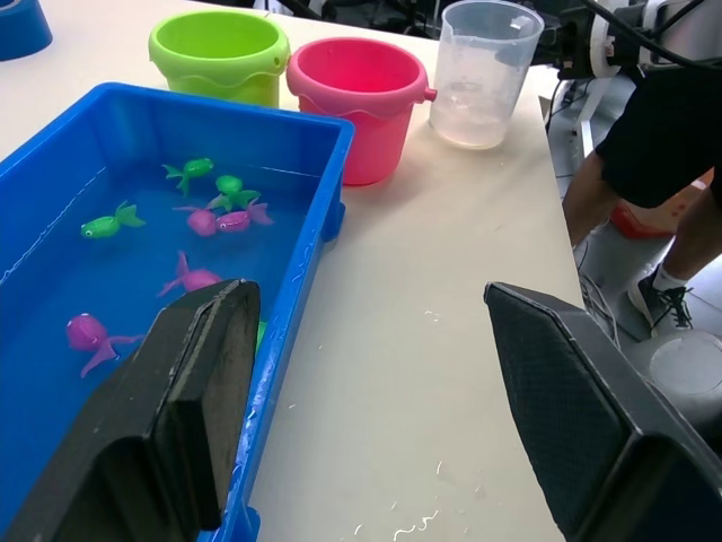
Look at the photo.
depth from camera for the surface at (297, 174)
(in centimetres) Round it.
around 36 cm
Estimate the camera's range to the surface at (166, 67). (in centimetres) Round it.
around 37 cm
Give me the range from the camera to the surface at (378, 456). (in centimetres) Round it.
around 24 cm
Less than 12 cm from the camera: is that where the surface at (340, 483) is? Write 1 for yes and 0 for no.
0
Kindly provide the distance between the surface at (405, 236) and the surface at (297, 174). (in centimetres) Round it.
around 10 cm
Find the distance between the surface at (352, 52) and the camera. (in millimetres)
around 424 mm
